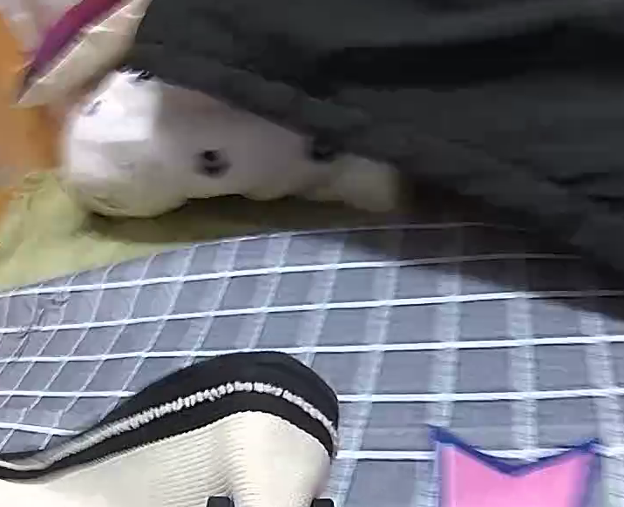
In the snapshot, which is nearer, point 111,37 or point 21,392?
point 21,392

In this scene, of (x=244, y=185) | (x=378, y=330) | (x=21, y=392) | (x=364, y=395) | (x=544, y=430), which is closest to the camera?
(x=544, y=430)

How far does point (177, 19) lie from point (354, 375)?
0.30 metres

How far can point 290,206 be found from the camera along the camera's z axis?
1.582ft

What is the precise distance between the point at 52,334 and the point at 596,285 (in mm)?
433

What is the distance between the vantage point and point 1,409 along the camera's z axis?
36.5 cm

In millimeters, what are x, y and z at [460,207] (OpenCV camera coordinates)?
(112, -38, 398)

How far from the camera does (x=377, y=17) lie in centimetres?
31.9

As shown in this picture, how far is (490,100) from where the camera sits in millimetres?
299

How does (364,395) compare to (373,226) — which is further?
(373,226)

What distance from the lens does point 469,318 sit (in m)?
0.31

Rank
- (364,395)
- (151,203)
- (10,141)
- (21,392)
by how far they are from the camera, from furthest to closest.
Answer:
(10,141) → (151,203) → (21,392) → (364,395)

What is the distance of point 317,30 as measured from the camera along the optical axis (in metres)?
0.33

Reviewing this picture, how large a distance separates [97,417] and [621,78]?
391 millimetres

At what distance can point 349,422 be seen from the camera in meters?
0.27

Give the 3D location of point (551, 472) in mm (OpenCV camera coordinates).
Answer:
(107, 90, 205)

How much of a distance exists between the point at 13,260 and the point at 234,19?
0.51 m

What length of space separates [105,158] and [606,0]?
0.45 m

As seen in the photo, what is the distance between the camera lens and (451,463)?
227mm

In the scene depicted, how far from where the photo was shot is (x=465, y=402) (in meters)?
0.26

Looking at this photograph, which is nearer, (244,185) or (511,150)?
(511,150)

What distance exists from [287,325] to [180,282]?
0.385 feet

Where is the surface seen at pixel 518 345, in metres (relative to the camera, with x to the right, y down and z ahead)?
(0.114, 0.046, 0.277)
